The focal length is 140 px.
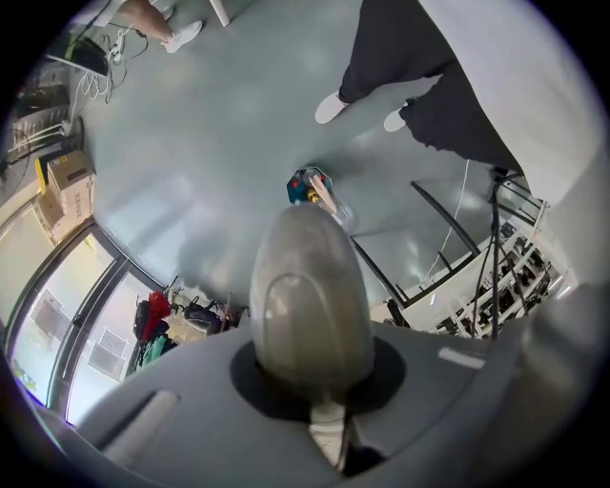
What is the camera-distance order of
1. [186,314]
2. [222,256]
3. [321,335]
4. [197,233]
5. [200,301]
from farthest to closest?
1. [200,301]
2. [186,314]
3. [222,256]
4. [197,233]
5. [321,335]

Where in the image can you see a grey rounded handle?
(307, 286)

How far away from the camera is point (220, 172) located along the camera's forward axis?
2.537 feet

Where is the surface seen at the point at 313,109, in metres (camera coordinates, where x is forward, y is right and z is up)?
(0.602, 0.032, 0.714)

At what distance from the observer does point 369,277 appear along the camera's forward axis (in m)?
1.520

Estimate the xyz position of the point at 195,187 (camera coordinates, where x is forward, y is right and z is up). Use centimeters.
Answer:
(80.5, -75.9, 38.2)

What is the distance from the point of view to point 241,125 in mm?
623

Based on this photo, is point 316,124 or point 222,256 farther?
point 222,256

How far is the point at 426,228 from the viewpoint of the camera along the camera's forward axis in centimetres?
113.3

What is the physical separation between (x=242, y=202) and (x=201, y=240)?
0.560 m

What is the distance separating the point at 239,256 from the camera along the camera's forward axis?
3.980 ft

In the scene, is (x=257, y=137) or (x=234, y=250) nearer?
(x=257, y=137)

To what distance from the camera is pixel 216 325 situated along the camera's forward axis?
1574 mm

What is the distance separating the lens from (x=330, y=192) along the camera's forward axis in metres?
0.656

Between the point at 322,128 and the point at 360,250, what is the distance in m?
0.830

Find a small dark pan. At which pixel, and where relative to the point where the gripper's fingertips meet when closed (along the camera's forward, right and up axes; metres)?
(309, 186), offset (0.604, 0.003, 0.347)

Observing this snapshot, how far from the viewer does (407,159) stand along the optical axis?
772mm

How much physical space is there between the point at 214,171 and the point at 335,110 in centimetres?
78.5

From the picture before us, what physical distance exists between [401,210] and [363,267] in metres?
0.662
